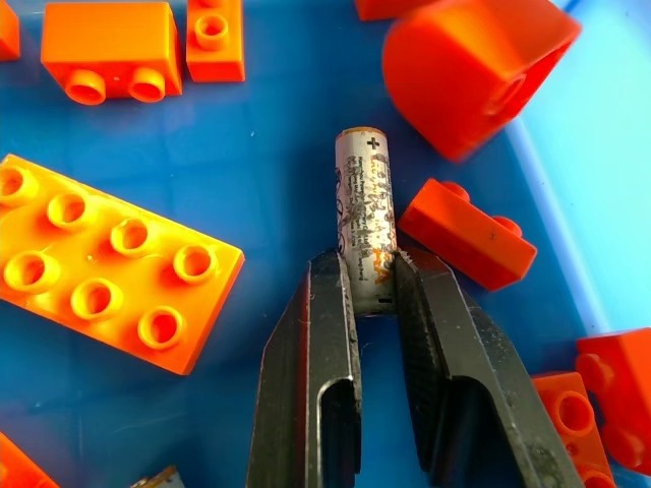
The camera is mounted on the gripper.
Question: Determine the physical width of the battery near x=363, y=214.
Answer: 1.3 cm

